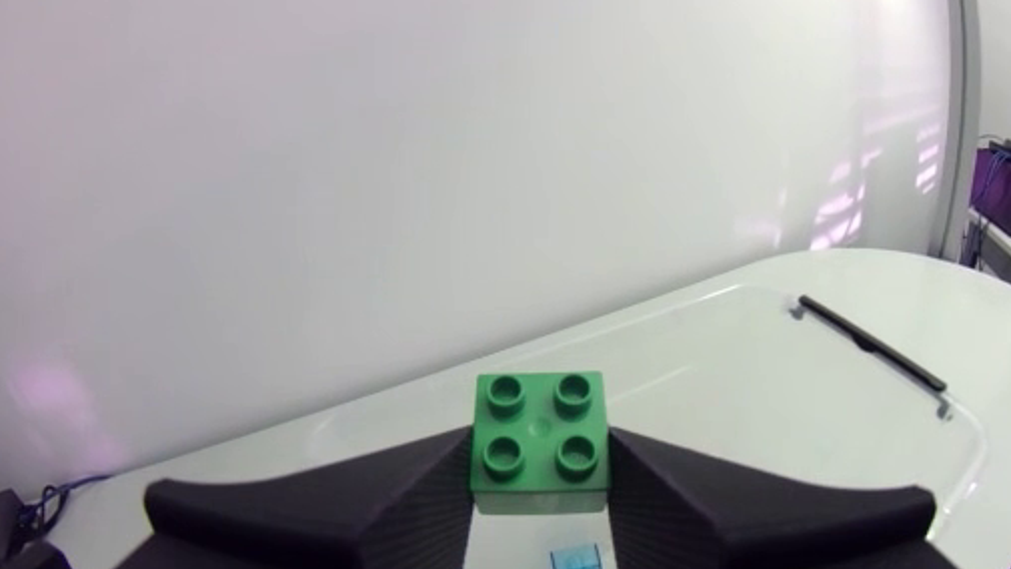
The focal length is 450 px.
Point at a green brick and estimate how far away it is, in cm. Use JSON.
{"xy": [539, 467], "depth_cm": 9.6}
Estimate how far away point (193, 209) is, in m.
0.335
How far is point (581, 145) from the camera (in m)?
0.489
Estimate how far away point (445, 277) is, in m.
0.490
